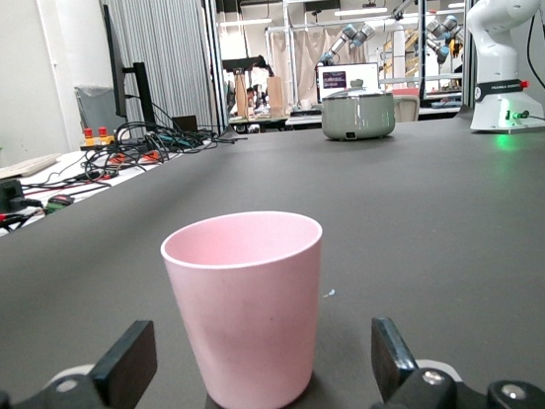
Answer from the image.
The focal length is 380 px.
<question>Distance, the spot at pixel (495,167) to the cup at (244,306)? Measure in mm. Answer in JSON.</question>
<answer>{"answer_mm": 644}</answer>
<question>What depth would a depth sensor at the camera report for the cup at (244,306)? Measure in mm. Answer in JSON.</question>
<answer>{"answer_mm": 157}</answer>
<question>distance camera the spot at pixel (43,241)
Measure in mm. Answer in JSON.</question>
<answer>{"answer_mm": 480}</answer>
